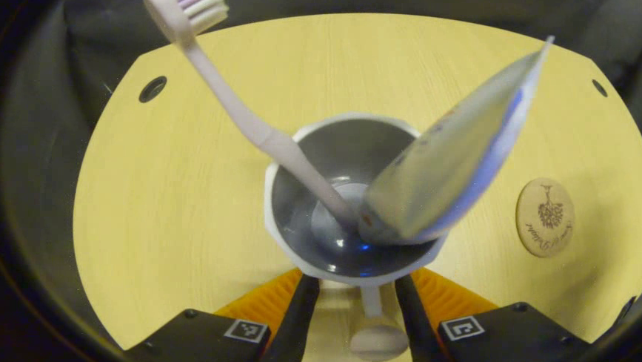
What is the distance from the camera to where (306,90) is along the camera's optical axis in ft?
0.80

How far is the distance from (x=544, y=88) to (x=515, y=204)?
0.822 feet

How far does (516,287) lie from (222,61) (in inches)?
18.69

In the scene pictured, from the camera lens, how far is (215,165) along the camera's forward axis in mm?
221

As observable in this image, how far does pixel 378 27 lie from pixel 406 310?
0.39 m

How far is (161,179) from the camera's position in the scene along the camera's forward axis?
223 millimetres

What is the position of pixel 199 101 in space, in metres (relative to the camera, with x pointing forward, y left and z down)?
(0.256, 0.157, -0.107)

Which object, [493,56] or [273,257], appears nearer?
[273,257]

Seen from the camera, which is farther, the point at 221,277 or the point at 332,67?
the point at 332,67

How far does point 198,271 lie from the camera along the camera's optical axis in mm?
185

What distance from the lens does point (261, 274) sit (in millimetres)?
181

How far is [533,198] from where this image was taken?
172 millimetres

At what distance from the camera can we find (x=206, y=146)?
0.756 ft

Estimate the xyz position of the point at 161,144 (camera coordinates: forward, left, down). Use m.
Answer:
(0.240, 0.198, -0.044)

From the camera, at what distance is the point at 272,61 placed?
0.27m

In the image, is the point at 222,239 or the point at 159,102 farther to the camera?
the point at 159,102

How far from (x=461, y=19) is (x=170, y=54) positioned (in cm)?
57.2

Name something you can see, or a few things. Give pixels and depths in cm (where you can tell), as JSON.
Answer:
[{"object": "yellow wooden desk", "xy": [170, 218], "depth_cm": 20.7}, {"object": "toothpaste tube", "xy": [452, 165]}, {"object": "pale pink toothbrush", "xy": [229, 99]}, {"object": "round wooden coaster", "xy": [545, 216], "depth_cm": 16.2}, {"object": "white cup", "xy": [348, 196]}]
